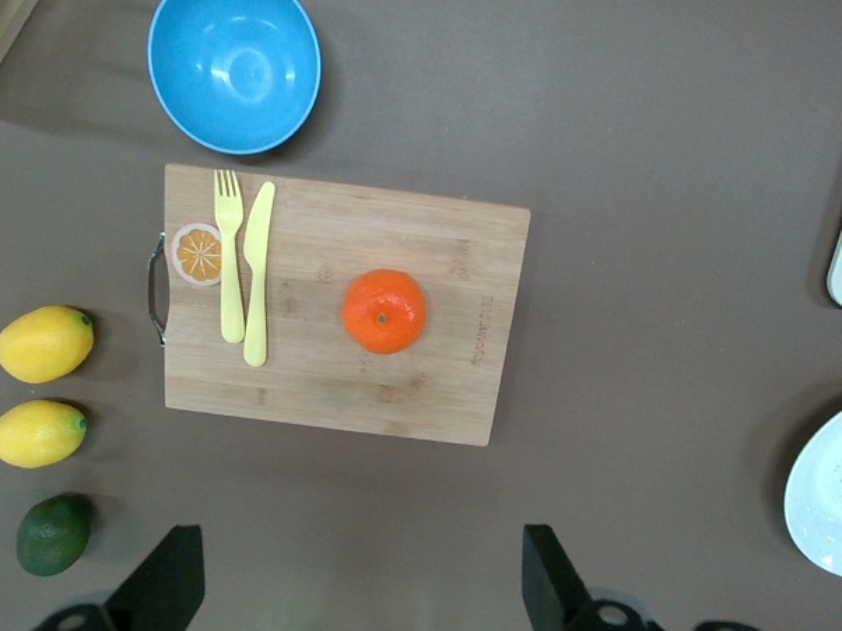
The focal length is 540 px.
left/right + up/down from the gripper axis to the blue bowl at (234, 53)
0.130 m left and 0.272 m up
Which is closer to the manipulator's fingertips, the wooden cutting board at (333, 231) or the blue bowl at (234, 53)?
the wooden cutting board
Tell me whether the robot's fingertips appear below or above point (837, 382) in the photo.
below
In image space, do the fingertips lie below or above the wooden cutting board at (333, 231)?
below
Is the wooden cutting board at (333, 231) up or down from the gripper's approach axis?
up
